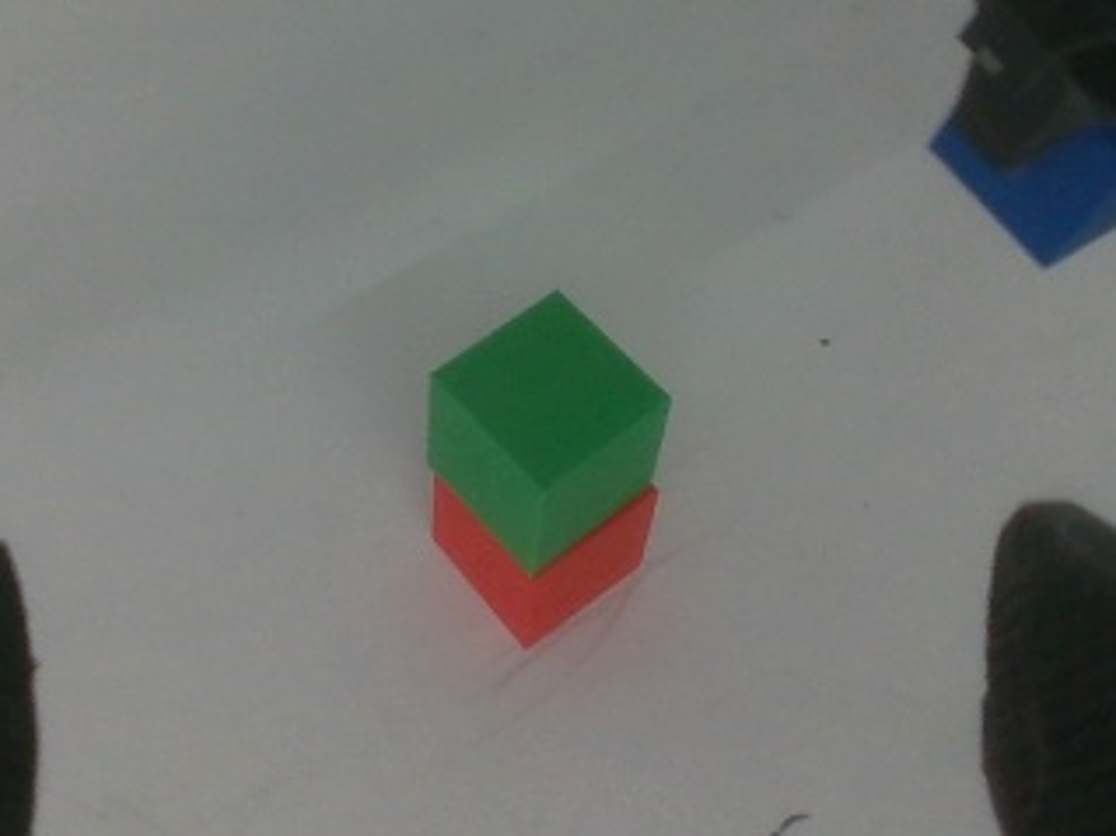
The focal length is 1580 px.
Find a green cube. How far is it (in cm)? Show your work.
Position in the image: (547, 418)
Opposite edges: (473, 347), (618, 509)
Apparent size = √((618 - 473)² + (509 - 347)²) = 217 px
Physical size ≈ 6.6 cm
Depth = focal length × physical size / apparent size = 1580 × 6.6 / 217 = 48.1 cm
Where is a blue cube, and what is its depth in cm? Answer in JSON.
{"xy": [1058, 201], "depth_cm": 41.2}
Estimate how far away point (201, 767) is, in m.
0.485
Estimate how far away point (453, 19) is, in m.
0.724
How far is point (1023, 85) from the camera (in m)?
0.367
